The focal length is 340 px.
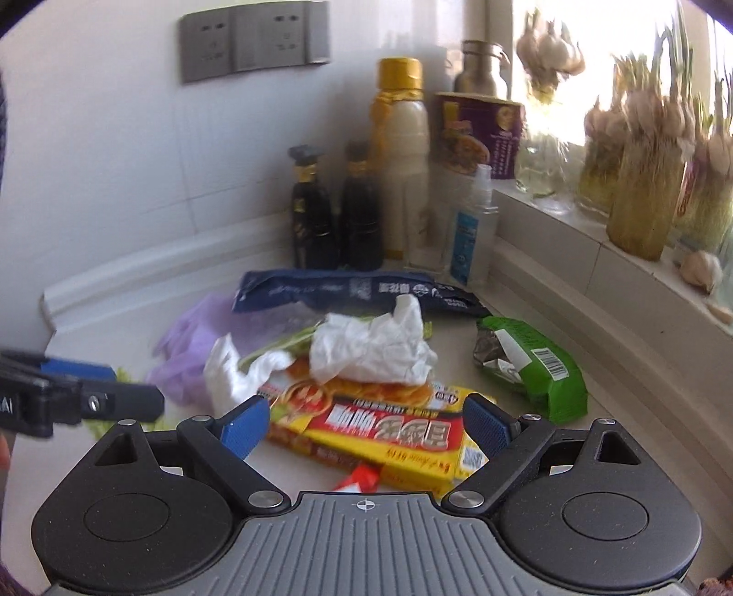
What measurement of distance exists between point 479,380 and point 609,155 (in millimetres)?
254

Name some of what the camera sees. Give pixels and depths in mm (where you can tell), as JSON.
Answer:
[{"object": "small clear spray bottle", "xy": [472, 229]}, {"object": "yellow snack packet", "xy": [393, 435], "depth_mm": 210}, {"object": "green wrapper", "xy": [536, 366], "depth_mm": 225}]

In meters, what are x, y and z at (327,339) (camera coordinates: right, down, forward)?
(-0.028, 0.016, 0.238)

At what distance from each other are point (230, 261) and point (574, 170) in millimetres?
430

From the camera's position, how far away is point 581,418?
0.759 feet

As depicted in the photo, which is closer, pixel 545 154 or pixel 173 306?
pixel 545 154

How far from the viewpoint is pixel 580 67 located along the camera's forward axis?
23.1 centimetres

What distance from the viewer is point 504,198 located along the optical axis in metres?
0.332

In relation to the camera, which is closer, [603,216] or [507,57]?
[603,216]

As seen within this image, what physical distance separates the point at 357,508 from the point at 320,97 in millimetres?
434

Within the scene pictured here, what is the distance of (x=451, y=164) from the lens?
0.398m

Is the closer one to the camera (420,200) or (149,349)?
(149,349)

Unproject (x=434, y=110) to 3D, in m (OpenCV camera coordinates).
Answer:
(0.088, -0.272, 0.385)

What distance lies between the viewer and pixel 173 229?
0.371 meters

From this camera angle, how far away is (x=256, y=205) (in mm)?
404

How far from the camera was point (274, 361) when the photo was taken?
0.229m

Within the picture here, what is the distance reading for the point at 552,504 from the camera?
5.1cm

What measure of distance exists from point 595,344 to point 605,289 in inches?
1.96
